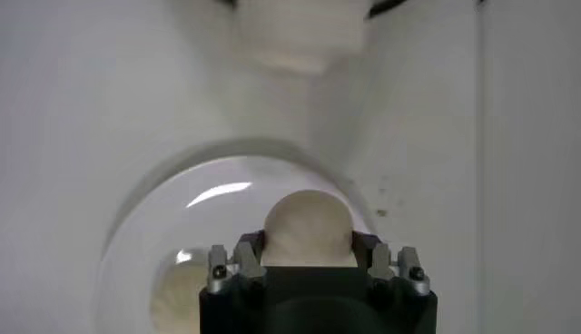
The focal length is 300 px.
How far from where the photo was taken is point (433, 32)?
0.46 metres

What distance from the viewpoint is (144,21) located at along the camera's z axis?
38.3cm

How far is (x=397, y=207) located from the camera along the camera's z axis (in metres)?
0.45

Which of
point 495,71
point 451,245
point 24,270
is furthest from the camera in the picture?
point 451,245

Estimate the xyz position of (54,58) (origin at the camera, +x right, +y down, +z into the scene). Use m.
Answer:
(-0.293, -0.134, 0.361)

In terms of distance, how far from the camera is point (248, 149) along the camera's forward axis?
1.328 feet

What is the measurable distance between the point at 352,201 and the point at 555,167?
266mm

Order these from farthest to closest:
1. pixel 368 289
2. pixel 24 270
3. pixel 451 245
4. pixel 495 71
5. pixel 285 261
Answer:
pixel 451 245, pixel 495 71, pixel 24 270, pixel 285 261, pixel 368 289

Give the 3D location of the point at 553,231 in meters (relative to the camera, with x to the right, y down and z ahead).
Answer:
(0.333, 0.082, 0.378)

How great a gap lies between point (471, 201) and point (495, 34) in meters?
0.24

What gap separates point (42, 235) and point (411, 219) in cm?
49.0

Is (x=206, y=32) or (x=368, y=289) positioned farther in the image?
(x=206, y=32)

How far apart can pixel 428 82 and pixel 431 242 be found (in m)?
0.25

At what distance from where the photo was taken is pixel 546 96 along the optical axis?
1.286 ft

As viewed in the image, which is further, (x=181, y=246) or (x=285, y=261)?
(x=181, y=246)

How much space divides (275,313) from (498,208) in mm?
392

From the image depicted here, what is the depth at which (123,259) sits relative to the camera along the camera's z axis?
1.185ft

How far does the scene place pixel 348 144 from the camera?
438 millimetres

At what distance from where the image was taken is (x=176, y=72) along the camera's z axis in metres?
0.39

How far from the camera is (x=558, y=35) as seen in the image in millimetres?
392

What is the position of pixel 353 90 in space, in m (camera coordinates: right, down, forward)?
(0.089, -0.116, 0.443)

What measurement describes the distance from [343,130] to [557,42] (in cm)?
30.2

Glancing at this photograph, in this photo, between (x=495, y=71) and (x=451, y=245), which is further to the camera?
(x=451, y=245)
